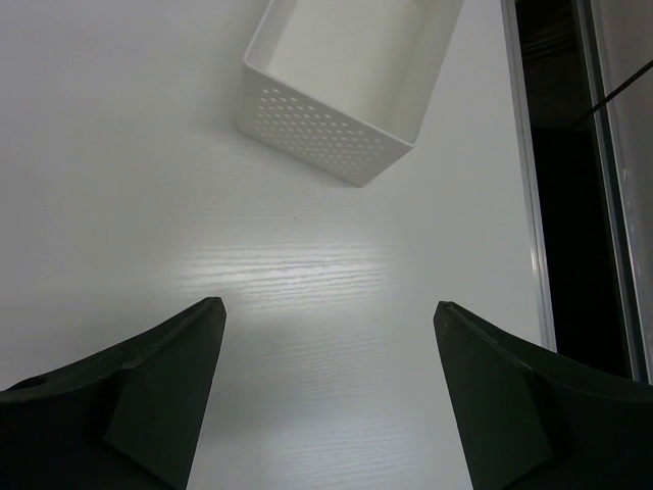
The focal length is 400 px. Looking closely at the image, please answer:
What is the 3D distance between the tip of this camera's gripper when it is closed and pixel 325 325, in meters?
0.184

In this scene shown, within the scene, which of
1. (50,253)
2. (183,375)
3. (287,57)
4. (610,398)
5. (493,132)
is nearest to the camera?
(610,398)

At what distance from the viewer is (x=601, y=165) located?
0.513m

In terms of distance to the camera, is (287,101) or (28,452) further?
(287,101)

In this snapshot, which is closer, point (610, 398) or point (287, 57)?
point (610, 398)

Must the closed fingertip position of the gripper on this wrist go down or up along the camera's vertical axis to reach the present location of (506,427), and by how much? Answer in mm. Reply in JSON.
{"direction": "down", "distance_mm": 17}

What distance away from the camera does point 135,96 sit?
0.309 metres

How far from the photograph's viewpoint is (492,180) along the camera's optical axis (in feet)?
1.278

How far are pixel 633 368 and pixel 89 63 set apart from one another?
2.112 ft

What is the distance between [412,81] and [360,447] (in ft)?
1.003

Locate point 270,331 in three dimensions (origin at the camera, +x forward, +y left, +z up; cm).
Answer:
(31.6, 5.0, -6.4)

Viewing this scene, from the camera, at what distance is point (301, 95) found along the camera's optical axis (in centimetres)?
24.2

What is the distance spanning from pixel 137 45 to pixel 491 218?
1.118 feet

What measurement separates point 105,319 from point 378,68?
309 mm

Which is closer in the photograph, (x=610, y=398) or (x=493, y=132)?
(x=610, y=398)

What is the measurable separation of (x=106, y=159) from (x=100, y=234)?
0.056 meters

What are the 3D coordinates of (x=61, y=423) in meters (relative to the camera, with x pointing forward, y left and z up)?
(0.060, 0.041, -0.026)

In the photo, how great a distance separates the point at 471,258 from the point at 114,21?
1.178ft

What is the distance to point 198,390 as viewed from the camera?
0.119m

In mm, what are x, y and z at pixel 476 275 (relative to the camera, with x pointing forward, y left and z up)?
(373, -133, -23)

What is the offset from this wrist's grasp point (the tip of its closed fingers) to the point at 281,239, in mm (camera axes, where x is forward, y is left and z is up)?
(178, 40, 30)

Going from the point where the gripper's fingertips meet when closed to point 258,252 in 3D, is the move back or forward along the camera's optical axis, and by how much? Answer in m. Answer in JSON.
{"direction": "forward", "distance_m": 0.172}

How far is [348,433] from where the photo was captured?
0.323m

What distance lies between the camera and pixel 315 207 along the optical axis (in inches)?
13.29

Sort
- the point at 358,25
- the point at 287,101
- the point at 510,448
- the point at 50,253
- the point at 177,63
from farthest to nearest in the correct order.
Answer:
the point at 358,25, the point at 177,63, the point at 50,253, the point at 287,101, the point at 510,448

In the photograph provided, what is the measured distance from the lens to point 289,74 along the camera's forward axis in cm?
34.4

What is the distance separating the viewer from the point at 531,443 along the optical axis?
76 mm
